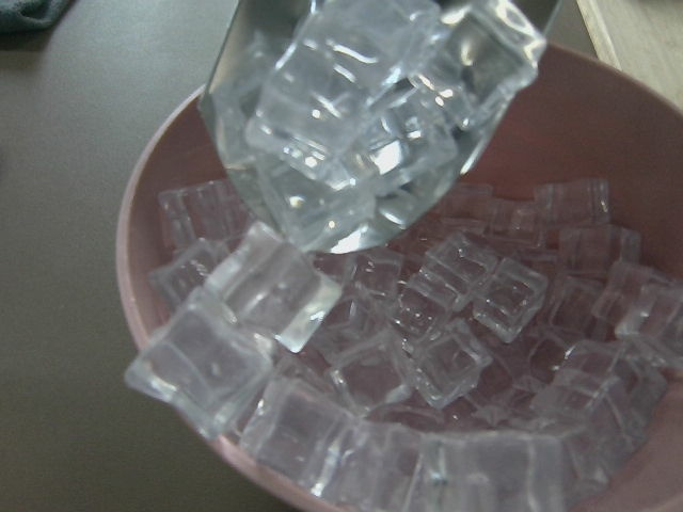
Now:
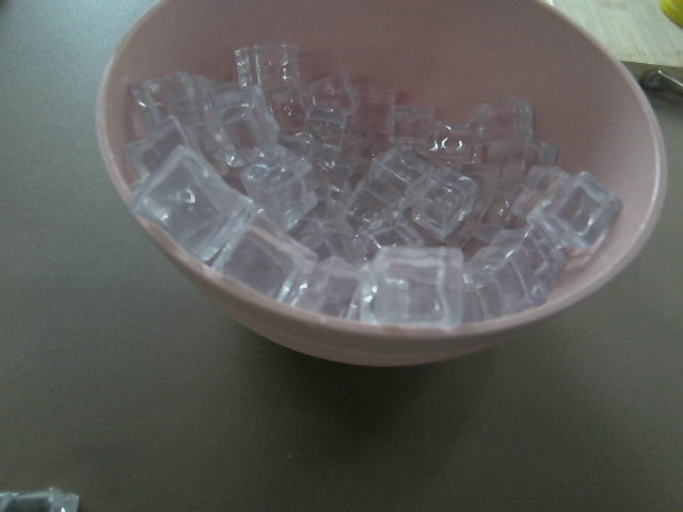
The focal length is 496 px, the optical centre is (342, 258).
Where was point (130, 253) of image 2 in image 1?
hidden
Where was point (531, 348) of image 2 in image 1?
hidden
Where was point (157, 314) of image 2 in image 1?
hidden
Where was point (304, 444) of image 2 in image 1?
out of view
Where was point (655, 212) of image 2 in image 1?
out of view
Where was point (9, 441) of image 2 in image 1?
out of view
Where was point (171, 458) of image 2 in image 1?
out of view
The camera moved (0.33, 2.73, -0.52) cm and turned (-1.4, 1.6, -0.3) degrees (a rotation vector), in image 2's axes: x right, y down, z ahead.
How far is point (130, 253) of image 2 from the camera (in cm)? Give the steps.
In image 1: hidden, so can't triangulate
Depth by eye ≈ 24.1 cm
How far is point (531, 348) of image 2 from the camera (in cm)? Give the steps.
In image 1: hidden, so can't triangulate
Depth by eye ≈ 22.5 cm
